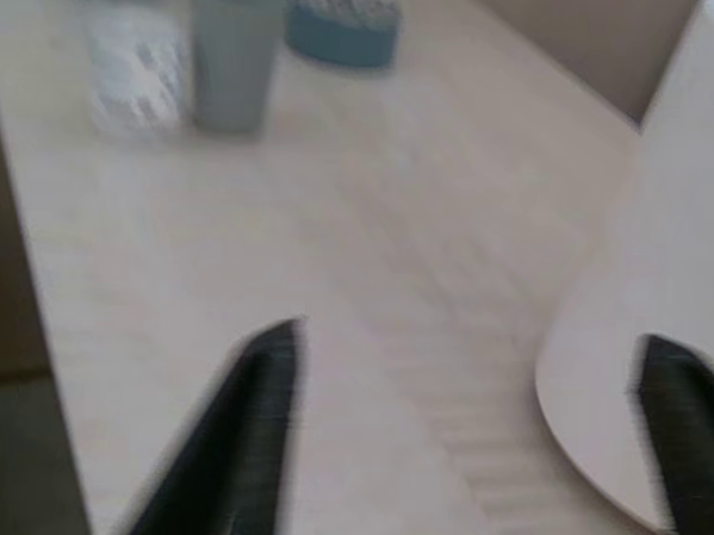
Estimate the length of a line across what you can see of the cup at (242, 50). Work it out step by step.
Physical size ≈ 6.9 cm
Edges: (193, 50), (278, 50)
Size in pixels = 278 - 193 = 85 px
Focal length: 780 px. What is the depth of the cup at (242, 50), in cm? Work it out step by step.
Distance from the camera = focal length × physical size / size in pixels = 780 × 6.9 / 85 = 63.3 cm
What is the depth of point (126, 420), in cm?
41.4
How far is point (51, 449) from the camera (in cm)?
139.2
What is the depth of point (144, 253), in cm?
52.7
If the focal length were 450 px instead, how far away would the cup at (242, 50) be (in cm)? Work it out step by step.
Distance from the camera = focal length × physical size / size in pixels = 450 × 6.9 / 85 = 36.5 cm
